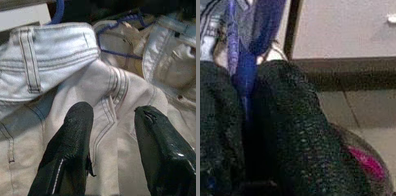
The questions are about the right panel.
From the camera, how far is the point at x=329, y=5? -> 691 mm.
Please tell me the depth of the point at x=247, y=92 as seen from the camera. -> 82 mm.
Could you estimate how far the point at x=347, y=55 is from the camera? -> 789 mm.
Tell me the distance from the viewpoint to the point at x=336, y=142. -> 68 mm.
Distance of the point at x=358, y=173 from the lens? -> 66 mm.
distance from camera to the point at x=278, y=152? -> 68 mm.
is the point at x=247, y=89 further away than 40 mm from cam -> Yes.
How far apart are the point at x=278, y=152 and the point at x=336, y=142 in real space, point to point? -> 10 mm.
